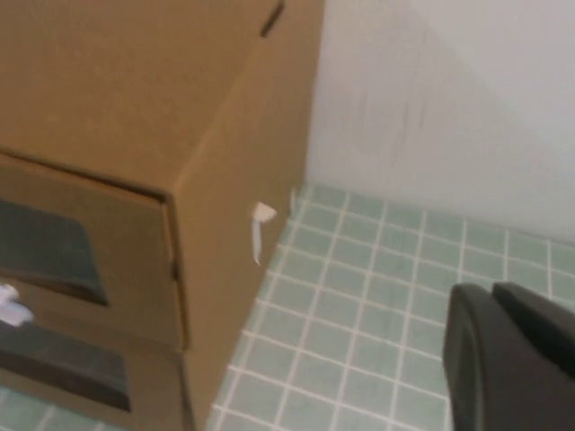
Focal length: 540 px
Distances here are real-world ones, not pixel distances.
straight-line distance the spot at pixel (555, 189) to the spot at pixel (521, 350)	24.2 inches.
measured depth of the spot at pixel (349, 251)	25.7 inches.
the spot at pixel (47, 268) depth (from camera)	13.9 inches.
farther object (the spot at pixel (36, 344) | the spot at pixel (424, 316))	The spot at pixel (424, 316).
